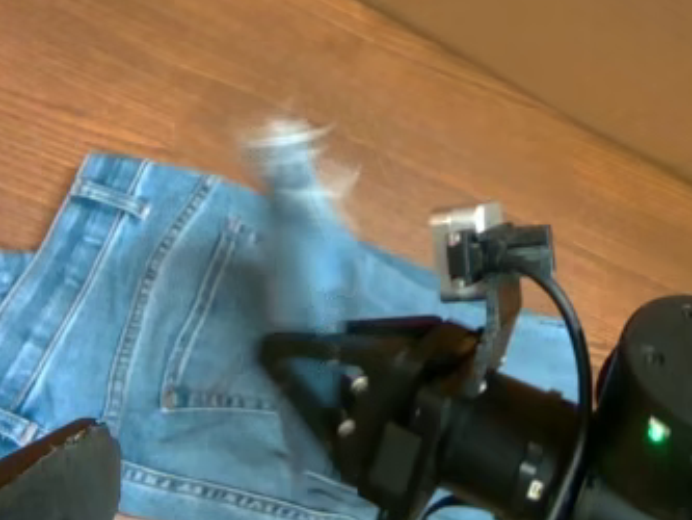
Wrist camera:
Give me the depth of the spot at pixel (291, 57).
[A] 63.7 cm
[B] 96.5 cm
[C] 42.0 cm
A
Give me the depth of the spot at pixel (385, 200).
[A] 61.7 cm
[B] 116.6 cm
A
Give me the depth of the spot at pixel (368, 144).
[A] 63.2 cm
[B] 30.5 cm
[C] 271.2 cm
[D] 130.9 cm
A
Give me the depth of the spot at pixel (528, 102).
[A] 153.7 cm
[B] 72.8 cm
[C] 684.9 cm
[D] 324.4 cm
B
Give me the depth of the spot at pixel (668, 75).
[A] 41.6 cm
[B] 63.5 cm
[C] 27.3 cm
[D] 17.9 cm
B
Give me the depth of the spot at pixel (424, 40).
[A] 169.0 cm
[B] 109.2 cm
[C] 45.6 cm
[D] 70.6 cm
D
